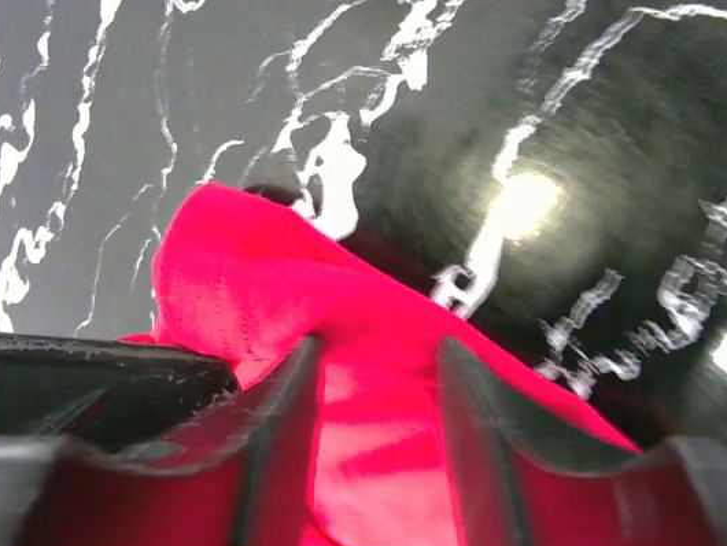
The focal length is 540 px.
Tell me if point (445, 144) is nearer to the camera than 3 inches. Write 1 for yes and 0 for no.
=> 0
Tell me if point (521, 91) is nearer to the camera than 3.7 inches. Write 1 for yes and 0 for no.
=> 0
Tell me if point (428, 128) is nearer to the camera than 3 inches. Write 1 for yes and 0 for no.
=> 0
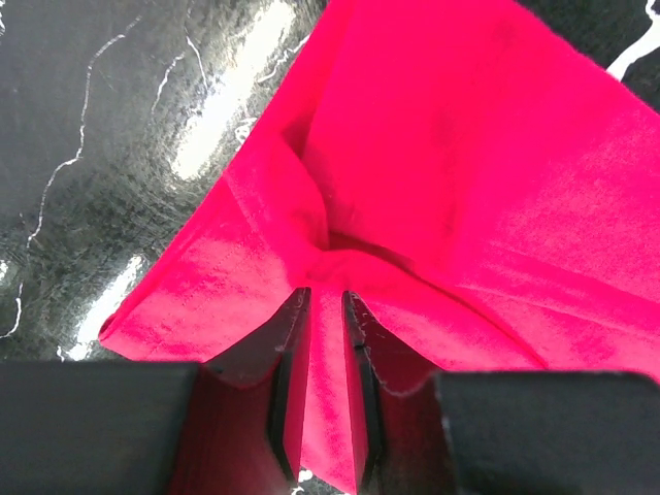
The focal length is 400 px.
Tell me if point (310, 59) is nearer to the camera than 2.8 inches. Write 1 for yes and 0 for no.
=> 0
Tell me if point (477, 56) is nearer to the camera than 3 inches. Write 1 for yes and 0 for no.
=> 0
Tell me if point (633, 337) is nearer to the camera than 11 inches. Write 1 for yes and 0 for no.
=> 1
